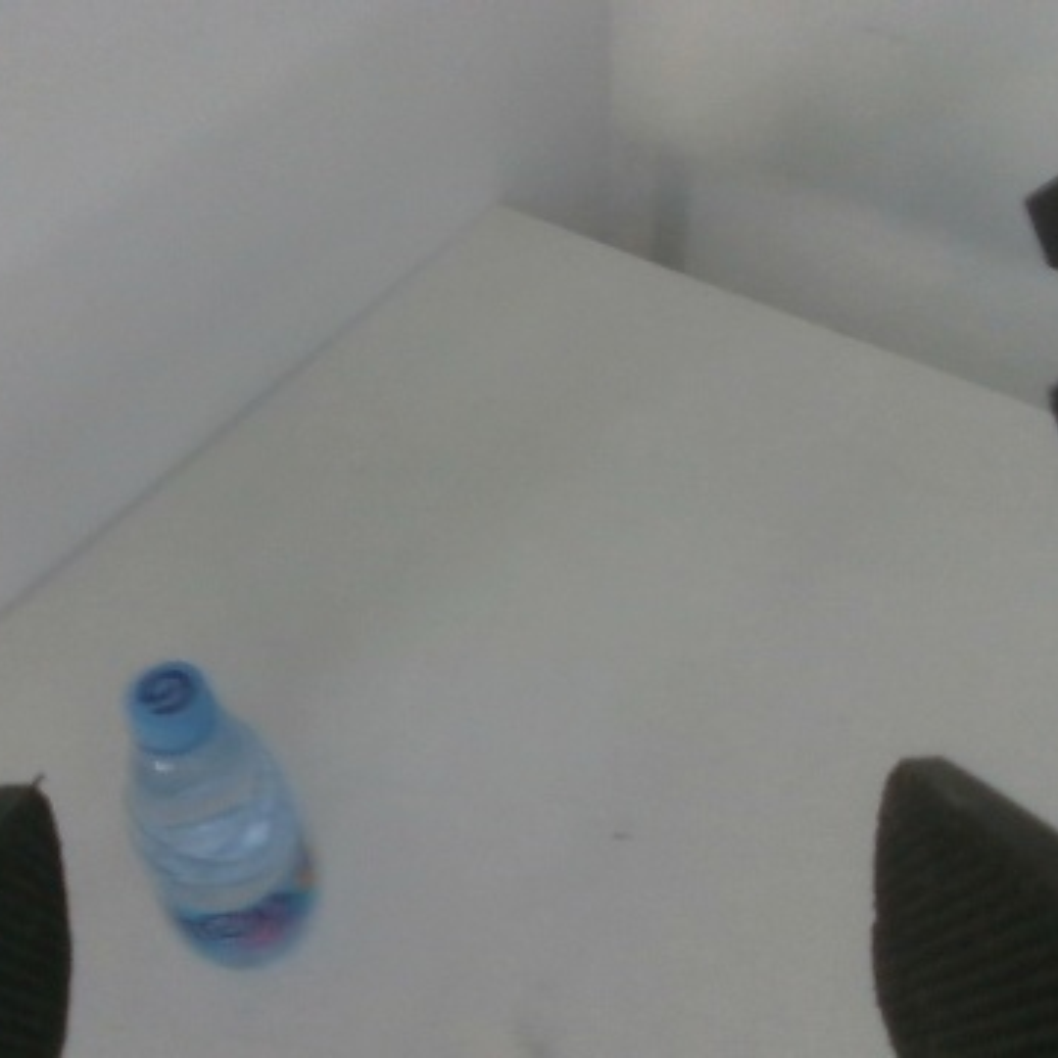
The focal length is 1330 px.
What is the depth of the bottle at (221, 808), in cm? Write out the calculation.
True span: about 6.3 cm
Edge pixels: (136, 846), (284, 781)
Apparent span = sqrt((284 - 136)^2 + (846 - 781)^2) = 162 px
Distance = focal length * true span / apparent span = 1330 * 6.3 / 162 = 51.7 cm
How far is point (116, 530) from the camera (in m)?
0.788
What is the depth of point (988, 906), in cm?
9.7
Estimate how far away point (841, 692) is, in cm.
64.5
